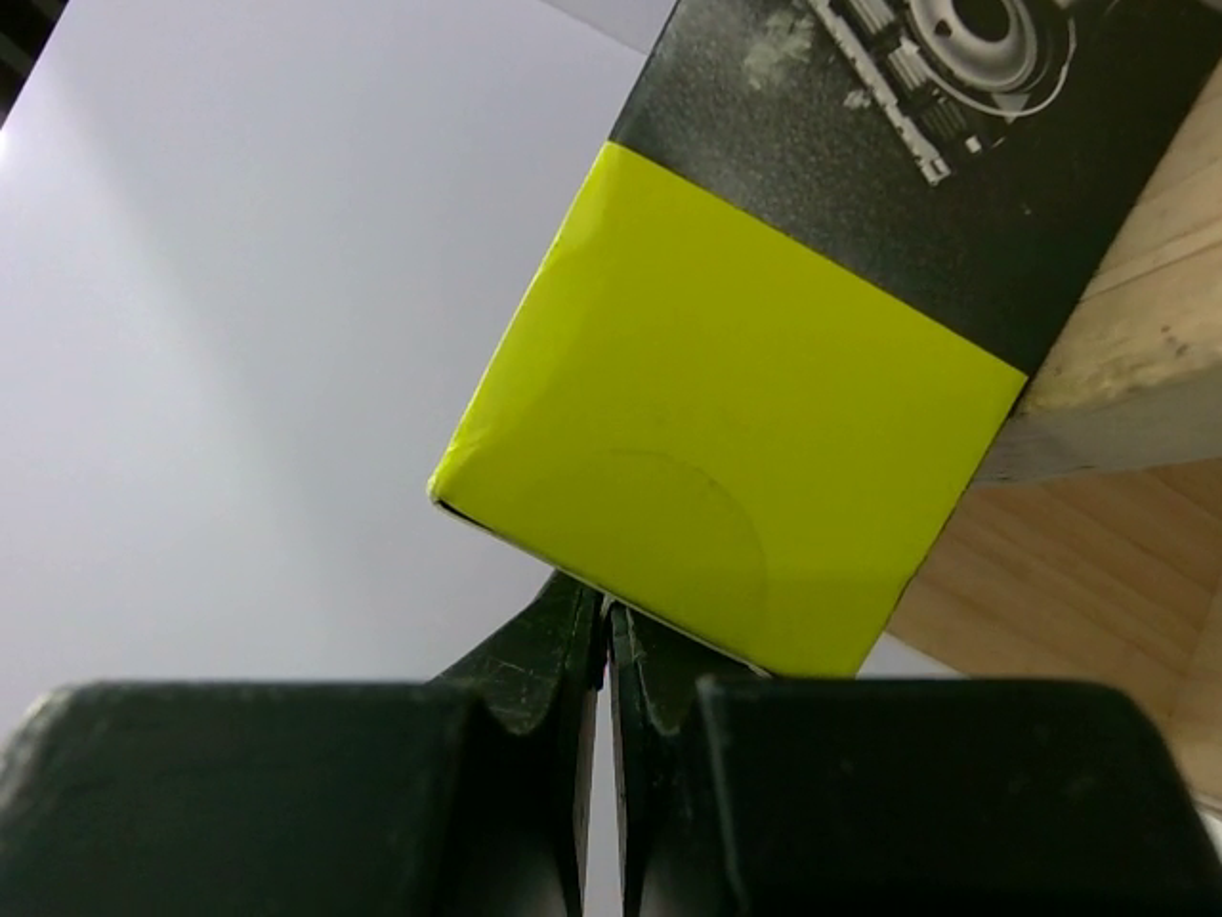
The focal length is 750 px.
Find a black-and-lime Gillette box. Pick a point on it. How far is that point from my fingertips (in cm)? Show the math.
Where the fingertips would meet: at (592, 550), depth ≈ 14.9 cm
Black-and-lime Gillette box: at (846, 214), depth ≈ 7.6 cm
Forward = object depth - fingertip depth = 7.6 - 14.9 = -7.3 cm
Right of the fingertips ≈ 2.7 cm
Down from the fingertips ≈ -4.3 cm
Total distance = sqrt(forward^2 + right^2 + down^2) = sqrt((-7.3)^2 + 2.7^2 + (-4.3)^2) = 8.9 cm
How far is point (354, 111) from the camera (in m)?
0.544
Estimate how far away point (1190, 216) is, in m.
0.069
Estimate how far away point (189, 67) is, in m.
0.536
